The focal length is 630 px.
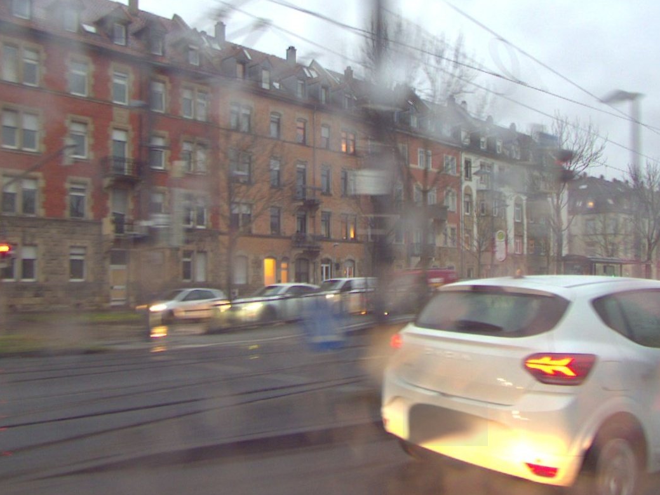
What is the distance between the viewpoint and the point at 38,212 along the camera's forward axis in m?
33.8

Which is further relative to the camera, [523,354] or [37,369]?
[37,369]

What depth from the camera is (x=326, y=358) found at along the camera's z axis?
664cm

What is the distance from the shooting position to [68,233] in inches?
1375

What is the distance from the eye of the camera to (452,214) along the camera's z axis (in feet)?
212

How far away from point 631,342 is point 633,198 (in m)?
7.61

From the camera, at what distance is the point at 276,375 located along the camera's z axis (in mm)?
6615

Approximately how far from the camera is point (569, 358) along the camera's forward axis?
12.8 feet

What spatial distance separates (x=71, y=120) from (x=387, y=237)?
3342cm

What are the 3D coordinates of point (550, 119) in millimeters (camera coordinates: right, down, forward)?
(3137, -1766, 9315)

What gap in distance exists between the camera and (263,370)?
21.8 feet

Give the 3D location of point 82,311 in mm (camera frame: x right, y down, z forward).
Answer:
(-12161, 2983, 29722)

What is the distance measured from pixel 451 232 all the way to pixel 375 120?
192 feet

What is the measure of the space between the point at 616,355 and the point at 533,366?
2.86 feet

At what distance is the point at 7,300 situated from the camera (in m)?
32.3

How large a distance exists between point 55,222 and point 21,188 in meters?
3.68

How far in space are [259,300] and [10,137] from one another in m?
35.5

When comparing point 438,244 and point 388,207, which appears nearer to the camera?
point 388,207

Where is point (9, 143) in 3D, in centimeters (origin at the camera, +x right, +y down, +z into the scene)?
(-1756, -548, 3299)

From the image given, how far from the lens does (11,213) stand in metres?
32.7

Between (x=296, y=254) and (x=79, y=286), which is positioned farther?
(x=79, y=286)

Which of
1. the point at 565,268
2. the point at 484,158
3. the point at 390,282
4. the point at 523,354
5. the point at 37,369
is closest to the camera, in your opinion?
the point at 523,354

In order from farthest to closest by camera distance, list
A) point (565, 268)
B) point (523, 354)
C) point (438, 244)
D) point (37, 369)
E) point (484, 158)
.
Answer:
point (484, 158) > point (438, 244) > point (565, 268) > point (37, 369) > point (523, 354)
